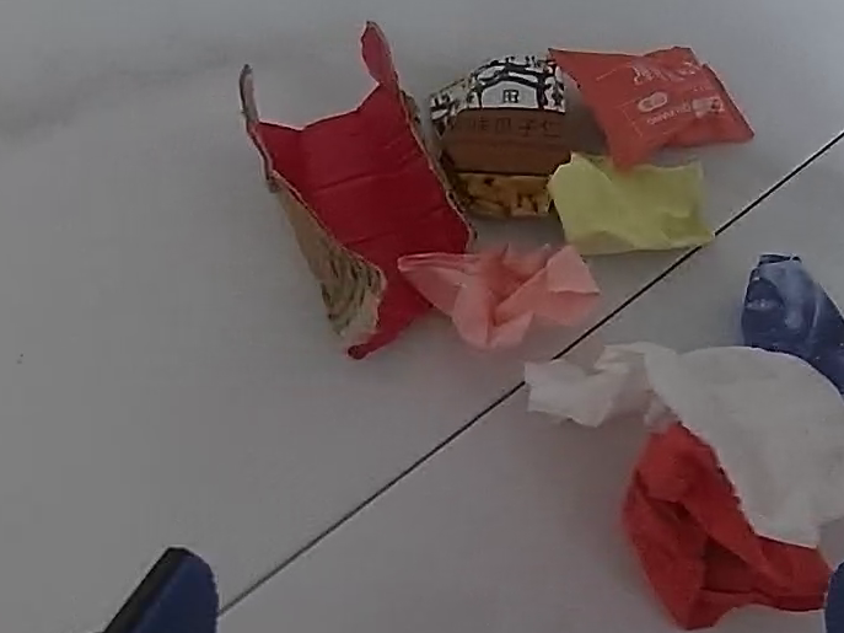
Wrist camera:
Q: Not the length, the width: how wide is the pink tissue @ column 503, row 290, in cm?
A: 3.3 centimetres.
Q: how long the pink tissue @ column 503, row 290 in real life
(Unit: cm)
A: 5.2 centimetres.
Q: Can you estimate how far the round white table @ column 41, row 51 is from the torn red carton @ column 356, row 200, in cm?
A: 18.9 centimetres.
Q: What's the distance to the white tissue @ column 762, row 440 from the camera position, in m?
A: 0.216 metres.
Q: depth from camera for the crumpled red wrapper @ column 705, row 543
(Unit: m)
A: 0.213 metres.
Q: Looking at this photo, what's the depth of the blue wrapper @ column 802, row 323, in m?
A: 0.233 metres.
